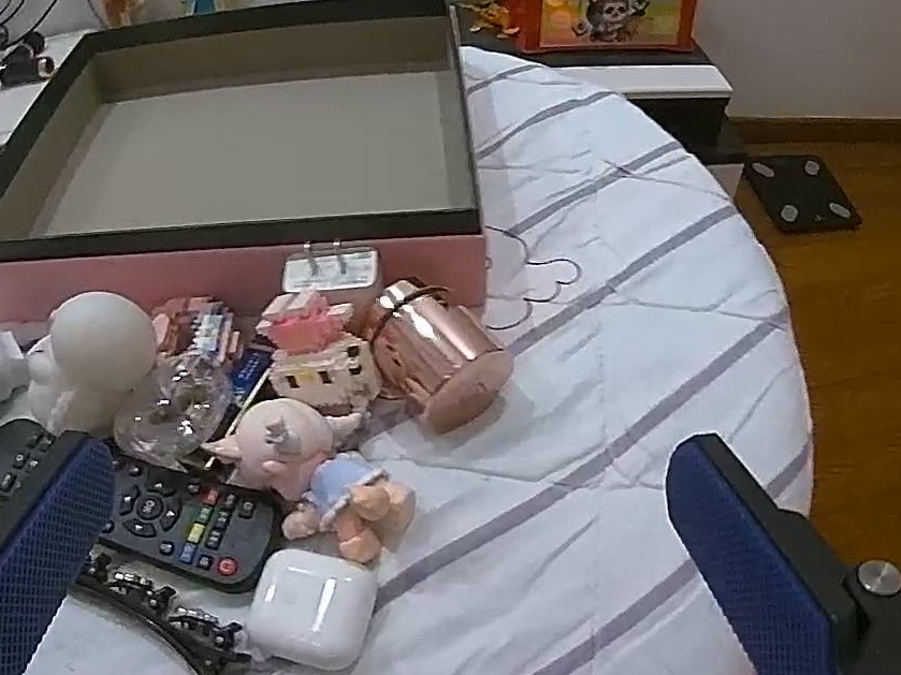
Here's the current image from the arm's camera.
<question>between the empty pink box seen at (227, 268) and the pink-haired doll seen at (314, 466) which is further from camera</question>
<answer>empty pink box</answer>
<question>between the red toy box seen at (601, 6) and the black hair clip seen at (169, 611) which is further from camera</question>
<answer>red toy box</answer>
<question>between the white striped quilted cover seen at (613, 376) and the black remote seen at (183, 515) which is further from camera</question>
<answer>white striped quilted cover</answer>
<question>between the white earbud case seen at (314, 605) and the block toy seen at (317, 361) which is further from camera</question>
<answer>block toy</answer>
